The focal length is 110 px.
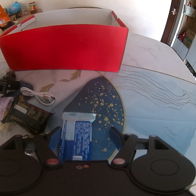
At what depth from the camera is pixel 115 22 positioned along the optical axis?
247 millimetres

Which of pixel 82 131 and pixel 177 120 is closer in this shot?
pixel 82 131

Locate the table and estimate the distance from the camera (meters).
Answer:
(157, 63), 0.302 meters

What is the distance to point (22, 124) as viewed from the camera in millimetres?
124

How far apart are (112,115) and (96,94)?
2.02 inches

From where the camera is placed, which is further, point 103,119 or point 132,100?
point 132,100

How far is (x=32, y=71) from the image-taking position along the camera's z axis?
0.771 feet

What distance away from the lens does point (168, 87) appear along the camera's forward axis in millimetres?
246

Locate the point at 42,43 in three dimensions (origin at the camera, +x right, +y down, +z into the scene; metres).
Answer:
(-0.103, -0.107, 0.178)

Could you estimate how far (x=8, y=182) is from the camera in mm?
28

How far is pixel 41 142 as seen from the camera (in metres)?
0.072

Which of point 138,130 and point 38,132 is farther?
point 138,130

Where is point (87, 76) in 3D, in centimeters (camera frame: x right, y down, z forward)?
(-2.1, -4.5, 23.4)

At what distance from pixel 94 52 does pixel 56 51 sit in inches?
2.98

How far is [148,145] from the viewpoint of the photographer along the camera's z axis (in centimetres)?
7.6

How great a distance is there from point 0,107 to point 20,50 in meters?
0.133

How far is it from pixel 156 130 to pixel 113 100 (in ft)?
0.315

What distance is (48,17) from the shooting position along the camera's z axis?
0.945 feet
